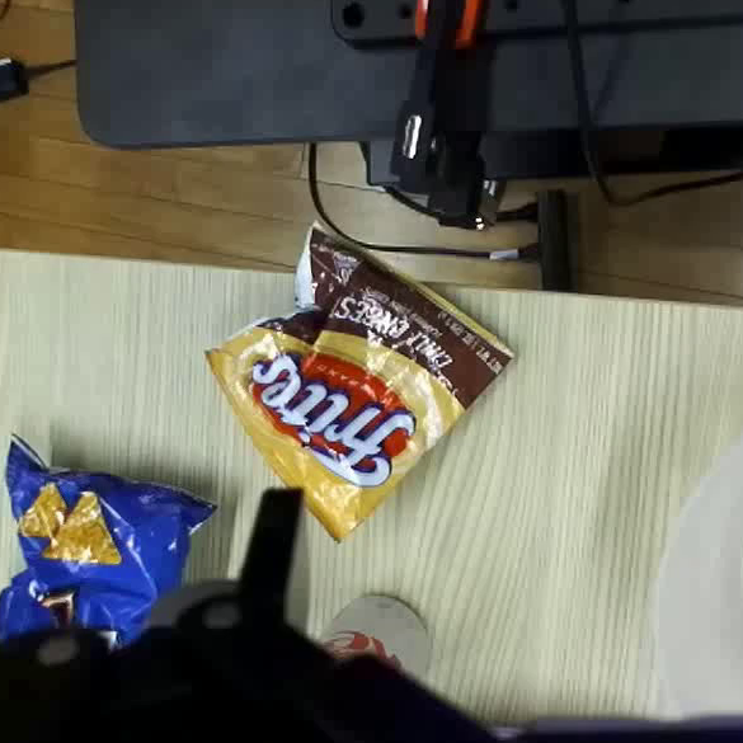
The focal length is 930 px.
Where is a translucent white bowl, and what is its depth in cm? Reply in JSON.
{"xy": [706, 591], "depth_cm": 44.3}
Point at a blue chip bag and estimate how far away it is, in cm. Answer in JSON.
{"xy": [94, 539], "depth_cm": 50.3}
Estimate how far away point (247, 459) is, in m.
0.524
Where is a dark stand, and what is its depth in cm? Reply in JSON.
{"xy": [222, 56], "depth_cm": 47.8}
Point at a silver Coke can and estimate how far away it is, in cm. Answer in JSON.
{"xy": [382, 630], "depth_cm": 47.0}
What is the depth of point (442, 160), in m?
0.448
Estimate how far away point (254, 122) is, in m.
0.478
